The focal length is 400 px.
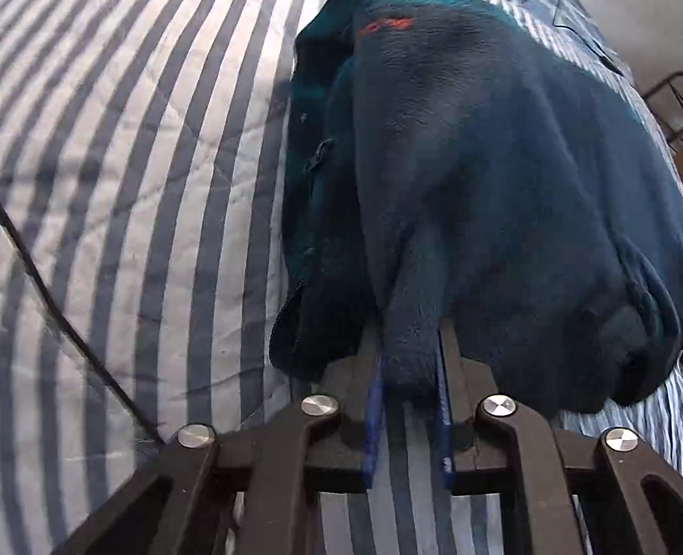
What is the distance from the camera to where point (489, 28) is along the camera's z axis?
14.5cm

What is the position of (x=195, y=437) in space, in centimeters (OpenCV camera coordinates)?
(-3.0, 3.2, 7.3)

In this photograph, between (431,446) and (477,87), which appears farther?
(431,446)

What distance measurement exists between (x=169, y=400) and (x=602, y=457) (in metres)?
0.137

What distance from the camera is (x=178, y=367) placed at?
14.1 centimetres

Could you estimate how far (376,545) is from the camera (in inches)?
5.85

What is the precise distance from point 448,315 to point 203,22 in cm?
21.8

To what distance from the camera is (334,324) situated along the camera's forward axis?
142 millimetres

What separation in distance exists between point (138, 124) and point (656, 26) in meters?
2.282

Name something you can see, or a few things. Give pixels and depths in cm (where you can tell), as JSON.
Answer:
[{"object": "striped bed", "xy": [100, 128], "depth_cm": 15.3}, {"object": "black cable", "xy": [3, 219]}, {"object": "orange logo", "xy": [384, 23], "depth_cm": 14.1}, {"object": "fleece", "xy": [491, 167], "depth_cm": 13.0}]

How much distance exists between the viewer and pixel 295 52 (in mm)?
208

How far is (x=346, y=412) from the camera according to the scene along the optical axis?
0.081m

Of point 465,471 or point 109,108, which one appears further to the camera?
point 109,108

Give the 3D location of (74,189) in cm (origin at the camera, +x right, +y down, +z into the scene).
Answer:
(-11.6, -3.3, 14.1)

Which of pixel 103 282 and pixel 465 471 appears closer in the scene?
pixel 465 471

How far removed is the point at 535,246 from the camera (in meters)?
0.129

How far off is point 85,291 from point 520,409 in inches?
5.91

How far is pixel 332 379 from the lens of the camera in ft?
0.305
